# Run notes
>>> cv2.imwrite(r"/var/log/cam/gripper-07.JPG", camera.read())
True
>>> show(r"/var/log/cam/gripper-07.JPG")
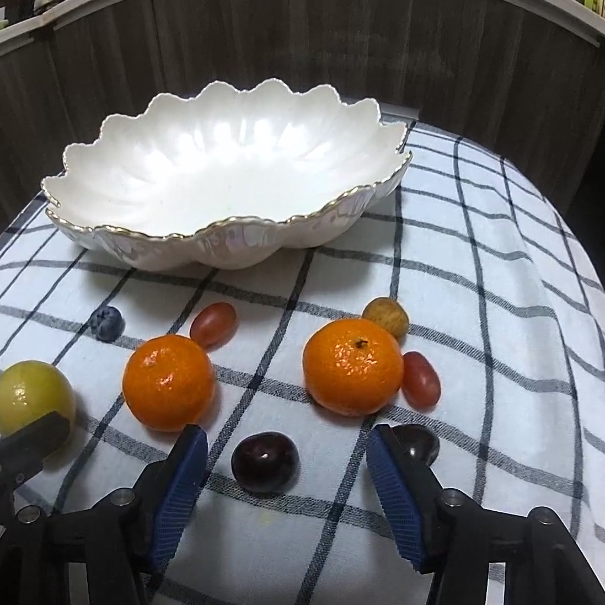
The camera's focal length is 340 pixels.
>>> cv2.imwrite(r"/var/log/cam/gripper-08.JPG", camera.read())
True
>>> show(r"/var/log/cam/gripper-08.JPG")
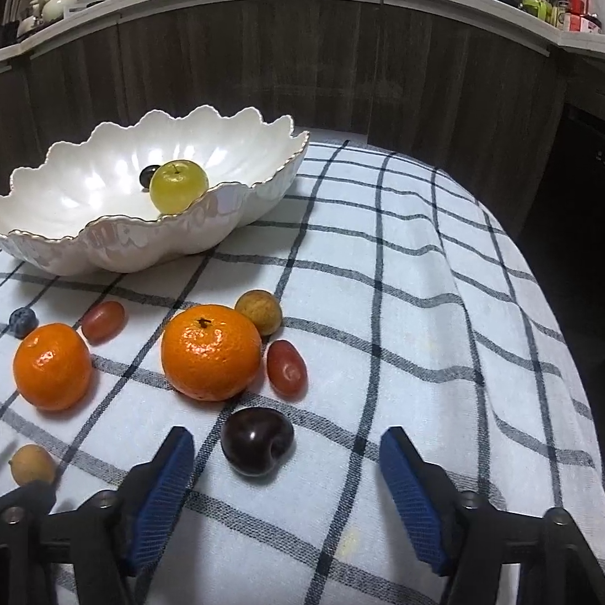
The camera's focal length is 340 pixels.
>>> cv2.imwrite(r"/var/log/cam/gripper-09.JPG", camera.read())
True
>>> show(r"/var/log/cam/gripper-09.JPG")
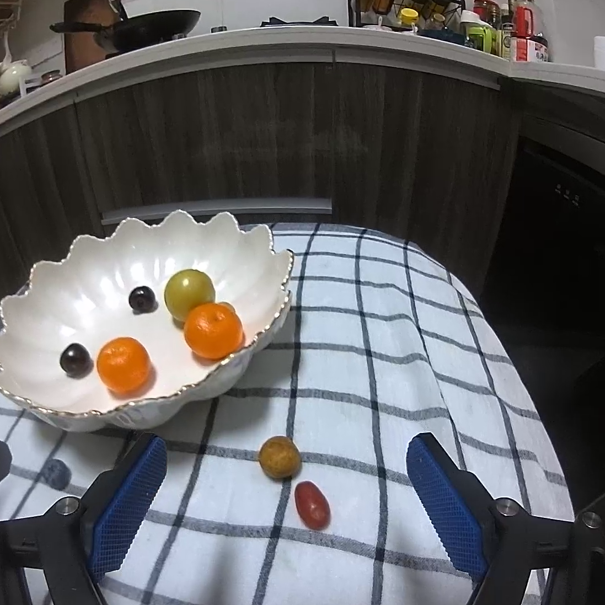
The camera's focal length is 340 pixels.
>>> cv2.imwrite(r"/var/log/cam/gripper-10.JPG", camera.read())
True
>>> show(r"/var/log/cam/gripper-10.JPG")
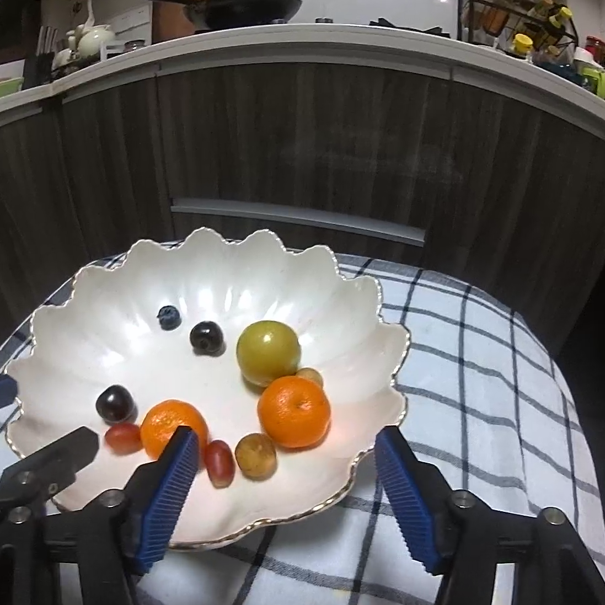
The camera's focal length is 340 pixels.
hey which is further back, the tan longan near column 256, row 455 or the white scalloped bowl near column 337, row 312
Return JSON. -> {"answer": "white scalloped bowl"}
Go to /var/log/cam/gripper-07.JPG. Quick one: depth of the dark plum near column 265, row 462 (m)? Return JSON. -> {"answer_m": 0.128}
